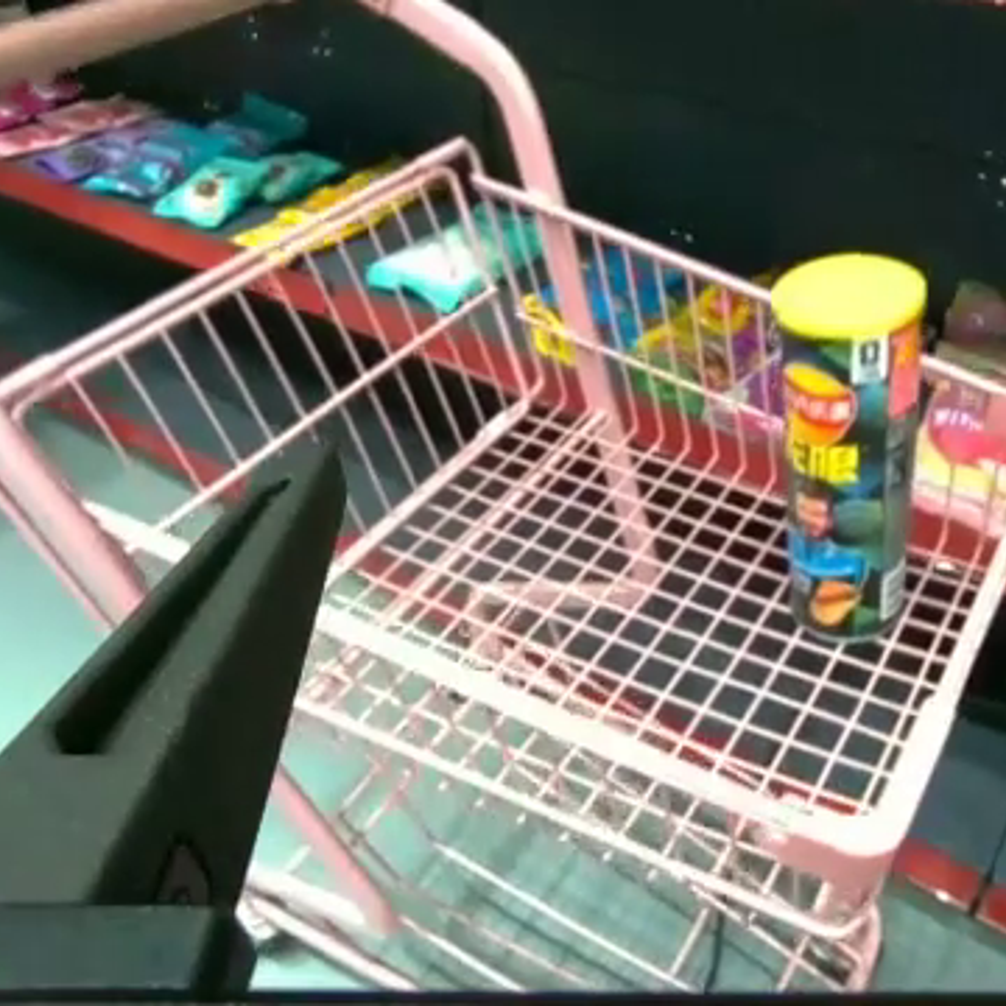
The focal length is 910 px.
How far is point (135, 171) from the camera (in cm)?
122.8
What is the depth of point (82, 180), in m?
1.224
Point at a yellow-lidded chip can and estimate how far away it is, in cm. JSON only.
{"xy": [850, 297], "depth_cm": 41.8}
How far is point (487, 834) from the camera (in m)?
1.058
